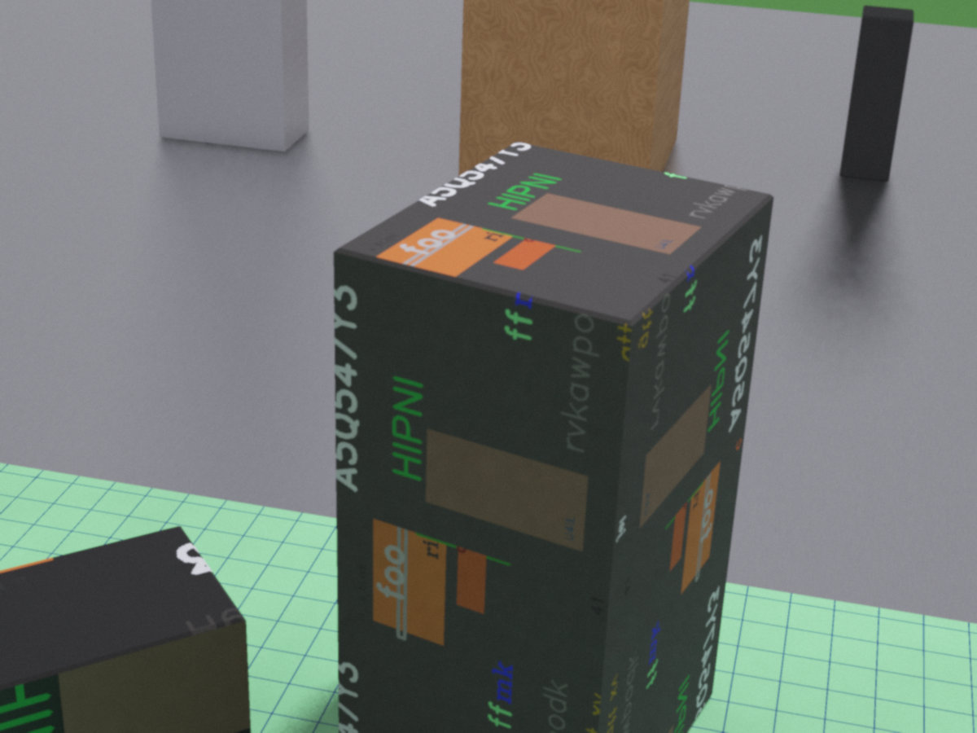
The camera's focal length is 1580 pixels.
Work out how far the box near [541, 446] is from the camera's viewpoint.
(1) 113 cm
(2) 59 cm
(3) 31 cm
(3)
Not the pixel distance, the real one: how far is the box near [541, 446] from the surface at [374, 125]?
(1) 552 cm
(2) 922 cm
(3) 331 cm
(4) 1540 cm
(3)
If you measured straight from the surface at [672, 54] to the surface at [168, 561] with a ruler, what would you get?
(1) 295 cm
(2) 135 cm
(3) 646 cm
(1)
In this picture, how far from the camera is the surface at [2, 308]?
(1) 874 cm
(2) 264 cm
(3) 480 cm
(2)
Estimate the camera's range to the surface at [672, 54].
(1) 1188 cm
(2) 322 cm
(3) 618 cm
(2)
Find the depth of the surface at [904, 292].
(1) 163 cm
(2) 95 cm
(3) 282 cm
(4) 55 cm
(3)
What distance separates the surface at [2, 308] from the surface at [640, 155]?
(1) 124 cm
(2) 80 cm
(1)
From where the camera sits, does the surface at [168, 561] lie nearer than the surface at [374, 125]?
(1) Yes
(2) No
(1)
